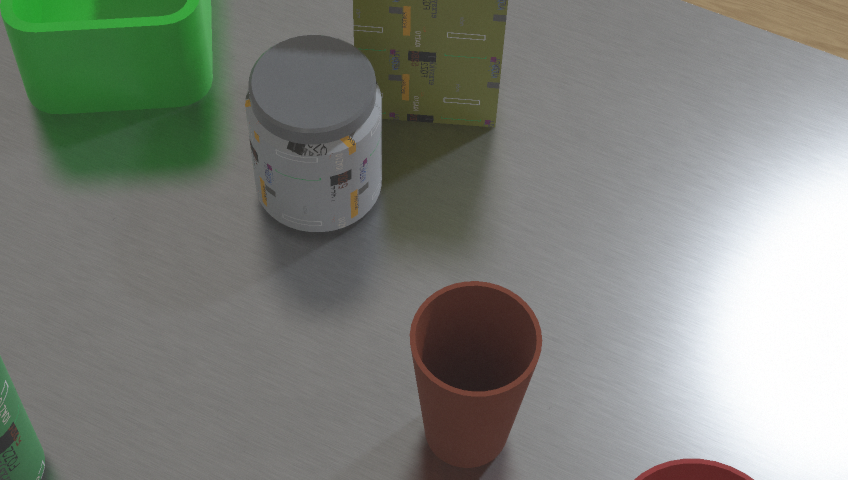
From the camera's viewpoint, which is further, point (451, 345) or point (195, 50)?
point (195, 50)

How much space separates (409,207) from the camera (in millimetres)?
968

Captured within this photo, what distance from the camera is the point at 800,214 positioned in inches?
38.28

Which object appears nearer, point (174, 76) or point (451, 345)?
point (451, 345)

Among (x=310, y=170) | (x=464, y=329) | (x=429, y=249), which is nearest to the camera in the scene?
(x=464, y=329)

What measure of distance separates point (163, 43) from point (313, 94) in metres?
0.135

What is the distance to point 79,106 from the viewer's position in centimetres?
100.0

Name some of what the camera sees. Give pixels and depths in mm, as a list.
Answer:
- cup [472,357]: 857 mm

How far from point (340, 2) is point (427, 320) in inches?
13.68

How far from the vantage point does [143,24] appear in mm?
940

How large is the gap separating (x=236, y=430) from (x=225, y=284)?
0.341 feet

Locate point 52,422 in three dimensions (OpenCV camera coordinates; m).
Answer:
(-0.224, 0.110, 0.876)

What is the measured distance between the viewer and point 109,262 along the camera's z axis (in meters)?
0.939

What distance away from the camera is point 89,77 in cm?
97.6

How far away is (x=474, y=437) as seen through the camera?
82.0 cm

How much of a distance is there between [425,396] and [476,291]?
0.064 m

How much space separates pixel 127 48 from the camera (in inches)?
37.63

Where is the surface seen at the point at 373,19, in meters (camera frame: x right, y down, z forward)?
(-0.032, -0.140, 0.924)
